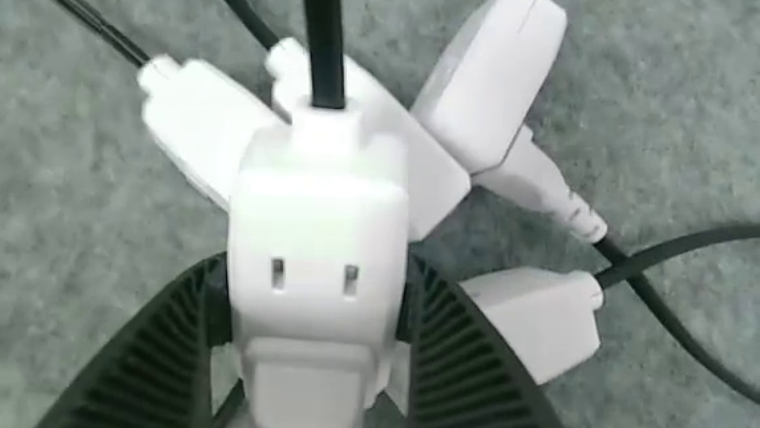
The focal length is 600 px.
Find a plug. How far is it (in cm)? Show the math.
Location: (203, 117)
Edges: (170, 158), (229, 78)
Apparent size = √((229 - 170)² + (158 - 78)²) = 99 px
Physical size ≈ 2.2 cm
Depth = focal length × physical size / apparent size = 600 × 2.2 / 99 = 13.3 cm
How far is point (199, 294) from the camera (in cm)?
11.1
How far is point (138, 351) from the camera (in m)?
0.094
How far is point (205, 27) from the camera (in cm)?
16.5
